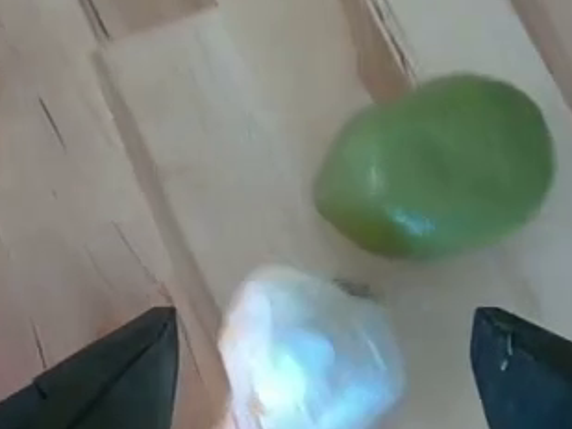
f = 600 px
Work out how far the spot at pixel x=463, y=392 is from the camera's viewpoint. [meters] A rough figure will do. approx. 0.17 meters
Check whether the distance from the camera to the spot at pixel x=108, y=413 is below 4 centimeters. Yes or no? no
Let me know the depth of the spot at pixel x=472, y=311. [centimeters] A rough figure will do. approx. 17 centimeters
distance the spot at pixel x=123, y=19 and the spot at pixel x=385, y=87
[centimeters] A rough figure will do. approx. 8 centimeters
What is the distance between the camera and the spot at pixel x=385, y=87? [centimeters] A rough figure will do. approx. 19 centimeters
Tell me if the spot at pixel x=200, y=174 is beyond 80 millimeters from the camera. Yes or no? yes
